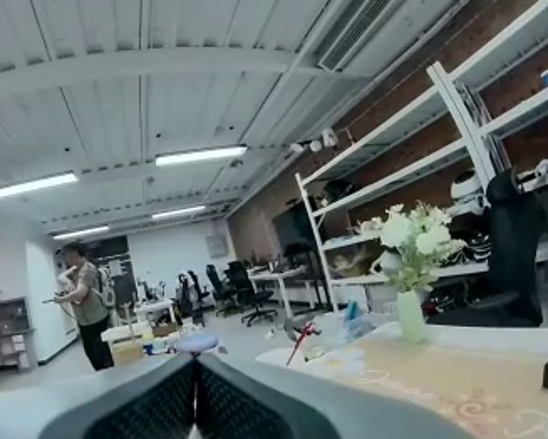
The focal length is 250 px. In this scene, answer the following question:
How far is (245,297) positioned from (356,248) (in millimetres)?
2193

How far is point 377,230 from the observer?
8.197 ft

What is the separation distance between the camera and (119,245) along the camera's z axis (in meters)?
4.41

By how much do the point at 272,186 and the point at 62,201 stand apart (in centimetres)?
394.4

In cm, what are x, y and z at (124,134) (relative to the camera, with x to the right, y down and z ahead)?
(-171.6, -104.7, 256.4)

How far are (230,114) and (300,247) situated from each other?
2.16m

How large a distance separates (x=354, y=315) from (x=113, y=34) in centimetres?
338.2

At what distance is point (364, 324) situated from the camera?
2533mm

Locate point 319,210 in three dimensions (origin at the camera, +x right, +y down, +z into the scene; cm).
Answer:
(53.3, -10.8, 306.0)

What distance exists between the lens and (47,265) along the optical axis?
381.7cm

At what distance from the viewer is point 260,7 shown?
170.5cm

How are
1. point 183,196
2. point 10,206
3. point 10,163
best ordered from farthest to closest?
point 183,196 → point 10,206 → point 10,163

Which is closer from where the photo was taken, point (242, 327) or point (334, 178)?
point (334, 178)

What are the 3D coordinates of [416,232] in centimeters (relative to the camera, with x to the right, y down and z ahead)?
(30.7, 2.5, 54.2)

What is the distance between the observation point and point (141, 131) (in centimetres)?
264.6

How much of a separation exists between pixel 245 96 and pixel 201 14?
1248 millimetres

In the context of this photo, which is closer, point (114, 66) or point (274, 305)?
point (114, 66)

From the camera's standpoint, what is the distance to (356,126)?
3.18 meters

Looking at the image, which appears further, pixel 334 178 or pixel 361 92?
pixel 334 178

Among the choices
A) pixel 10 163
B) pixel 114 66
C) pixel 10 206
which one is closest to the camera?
pixel 114 66

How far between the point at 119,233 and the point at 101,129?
2.82 meters

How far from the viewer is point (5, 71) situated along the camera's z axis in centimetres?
105.0

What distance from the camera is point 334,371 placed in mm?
526
